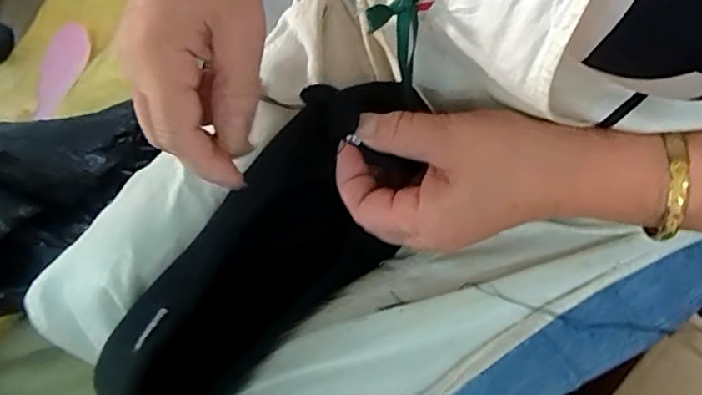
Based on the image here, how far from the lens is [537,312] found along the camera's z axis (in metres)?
0.299

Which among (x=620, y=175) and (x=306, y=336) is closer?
(x=620, y=175)

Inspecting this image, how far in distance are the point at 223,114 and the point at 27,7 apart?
3.358 feet

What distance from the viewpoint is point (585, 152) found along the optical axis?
25.0 centimetres

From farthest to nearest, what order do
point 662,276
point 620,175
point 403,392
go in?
point 662,276, point 403,392, point 620,175

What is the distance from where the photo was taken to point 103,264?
0.339 meters

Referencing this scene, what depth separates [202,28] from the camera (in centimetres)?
27.0

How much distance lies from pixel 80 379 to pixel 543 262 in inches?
27.21

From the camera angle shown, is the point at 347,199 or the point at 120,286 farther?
the point at 120,286

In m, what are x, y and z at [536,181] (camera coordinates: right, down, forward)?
(0.085, -0.007, 0.254)

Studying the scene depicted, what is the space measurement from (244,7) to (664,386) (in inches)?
16.52

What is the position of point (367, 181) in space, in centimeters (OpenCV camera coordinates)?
(0.9, -0.8, 29.8)

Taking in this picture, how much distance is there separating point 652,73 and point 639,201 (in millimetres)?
79

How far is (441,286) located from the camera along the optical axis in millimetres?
307

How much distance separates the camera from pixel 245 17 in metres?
0.279

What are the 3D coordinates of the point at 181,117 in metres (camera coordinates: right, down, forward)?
(-0.079, -0.037, 0.266)

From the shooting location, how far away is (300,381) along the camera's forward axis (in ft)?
0.911

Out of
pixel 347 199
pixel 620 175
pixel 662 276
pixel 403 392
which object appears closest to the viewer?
pixel 620 175

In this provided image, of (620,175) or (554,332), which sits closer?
(620,175)

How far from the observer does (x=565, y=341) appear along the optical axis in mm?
308

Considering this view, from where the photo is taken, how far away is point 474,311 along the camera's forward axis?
0.299m

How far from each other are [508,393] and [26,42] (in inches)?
36.38

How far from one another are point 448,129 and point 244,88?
10.5cm
